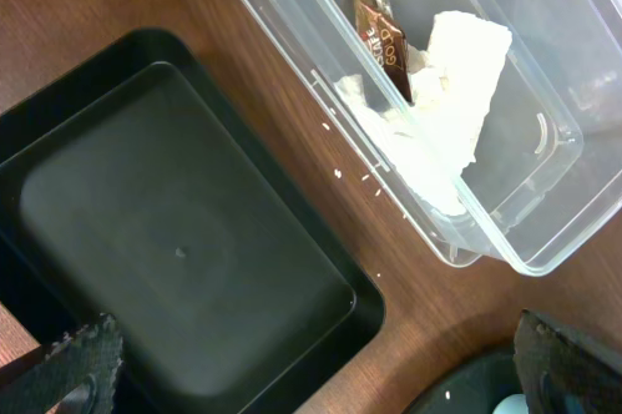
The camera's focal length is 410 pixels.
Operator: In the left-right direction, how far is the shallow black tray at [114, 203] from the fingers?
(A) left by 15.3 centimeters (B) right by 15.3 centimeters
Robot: A
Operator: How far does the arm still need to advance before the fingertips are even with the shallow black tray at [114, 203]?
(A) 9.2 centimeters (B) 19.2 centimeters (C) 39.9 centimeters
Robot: B
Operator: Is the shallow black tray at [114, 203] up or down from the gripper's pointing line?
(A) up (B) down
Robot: B
